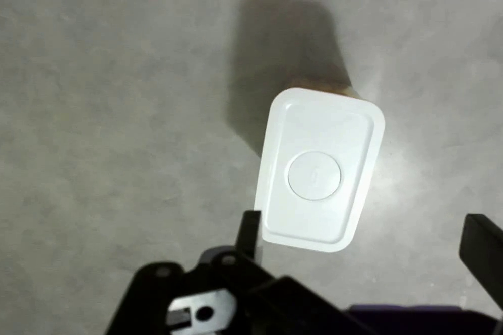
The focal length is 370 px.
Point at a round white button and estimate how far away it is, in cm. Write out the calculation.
Location: (313, 173)
Edges: (288, 176), (340, 176)
Span in pixels = 340 - 288 = 52 px
Physical span ~ 5.0 cm
Distance = focal length * physical span / span in pixels = 370 * 5.0 / 52 = 35.6 cm
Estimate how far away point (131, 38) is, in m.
0.465
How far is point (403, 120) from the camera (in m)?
0.496
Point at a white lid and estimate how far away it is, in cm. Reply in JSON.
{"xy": [325, 130], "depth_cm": 33.6}
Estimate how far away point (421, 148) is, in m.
0.510
